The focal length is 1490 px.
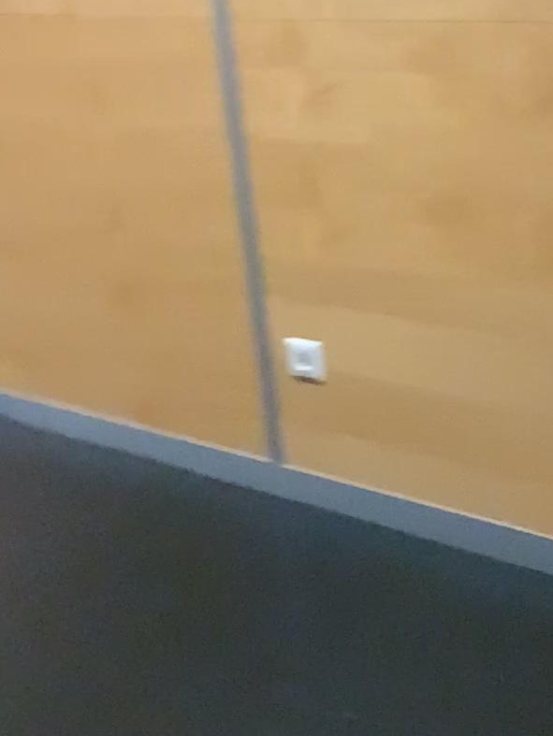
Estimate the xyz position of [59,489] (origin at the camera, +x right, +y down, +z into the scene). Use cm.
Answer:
(-49, 27, 347)

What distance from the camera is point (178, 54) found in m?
3.04

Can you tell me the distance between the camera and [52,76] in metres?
3.34

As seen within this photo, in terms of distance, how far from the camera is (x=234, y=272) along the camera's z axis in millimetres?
3154

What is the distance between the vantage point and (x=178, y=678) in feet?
8.77

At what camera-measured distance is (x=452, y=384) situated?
286 cm

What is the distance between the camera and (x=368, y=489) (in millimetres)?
3120

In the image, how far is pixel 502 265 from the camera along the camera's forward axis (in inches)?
105

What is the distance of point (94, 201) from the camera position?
339 centimetres

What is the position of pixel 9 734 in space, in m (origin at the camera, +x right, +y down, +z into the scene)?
(-0.44, 0.61, 2.57)

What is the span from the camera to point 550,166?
253 centimetres
